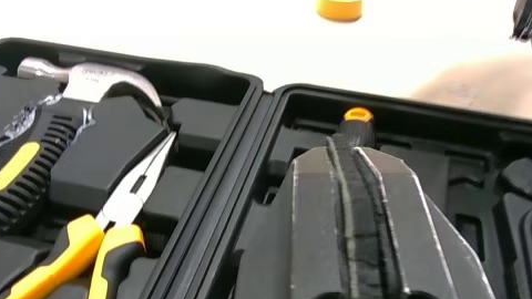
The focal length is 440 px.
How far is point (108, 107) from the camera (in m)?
0.25
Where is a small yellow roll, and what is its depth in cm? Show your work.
Pixel: (339, 3)
Edge pixels: (316, 1), (361, 1)
Span in pixels = 361 − 316 = 45 px
Real span ≈ 4.7 cm
Depth = focal length × real span / span in pixels = 440 × 4.7 / 45 = 46.0 cm
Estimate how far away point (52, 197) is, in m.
0.21
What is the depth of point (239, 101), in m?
0.28
